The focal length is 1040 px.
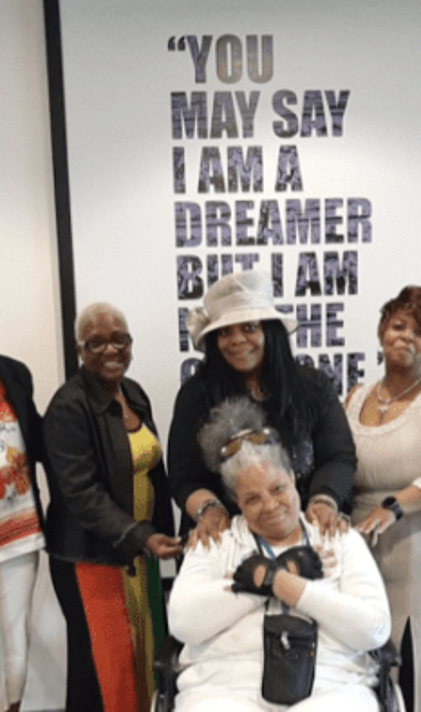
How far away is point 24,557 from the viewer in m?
3.03

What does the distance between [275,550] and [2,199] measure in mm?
1660

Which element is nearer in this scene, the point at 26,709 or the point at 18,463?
the point at 18,463

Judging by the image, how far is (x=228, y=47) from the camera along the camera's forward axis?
3569 mm

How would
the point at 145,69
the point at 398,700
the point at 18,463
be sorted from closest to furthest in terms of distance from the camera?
the point at 398,700
the point at 18,463
the point at 145,69

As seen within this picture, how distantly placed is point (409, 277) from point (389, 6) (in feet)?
3.03

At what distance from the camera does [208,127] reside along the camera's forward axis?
360 centimetres

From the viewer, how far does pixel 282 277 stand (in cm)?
366

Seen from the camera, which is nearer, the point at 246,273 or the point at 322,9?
the point at 246,273

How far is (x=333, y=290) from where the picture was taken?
3.68 metres

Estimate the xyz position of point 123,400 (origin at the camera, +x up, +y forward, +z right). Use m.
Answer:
(-0.13, 3.06, -0.25)

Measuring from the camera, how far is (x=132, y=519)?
289 centimetres

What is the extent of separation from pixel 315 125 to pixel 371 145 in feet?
0.69

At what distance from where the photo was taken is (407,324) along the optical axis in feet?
9.22

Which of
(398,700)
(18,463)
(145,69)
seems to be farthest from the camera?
(145,69)

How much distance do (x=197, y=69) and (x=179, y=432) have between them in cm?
136

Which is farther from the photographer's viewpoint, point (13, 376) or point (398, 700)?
point (13, 376)

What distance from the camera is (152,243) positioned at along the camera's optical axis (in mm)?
3602

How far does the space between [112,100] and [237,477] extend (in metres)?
1.58

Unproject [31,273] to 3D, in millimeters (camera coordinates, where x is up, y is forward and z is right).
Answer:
(279, 3593, -611)

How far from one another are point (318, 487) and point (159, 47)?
66.0 inches

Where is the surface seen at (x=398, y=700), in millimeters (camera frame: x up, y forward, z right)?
(-824, 2430, 450)

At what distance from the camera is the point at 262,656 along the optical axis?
2.45 m
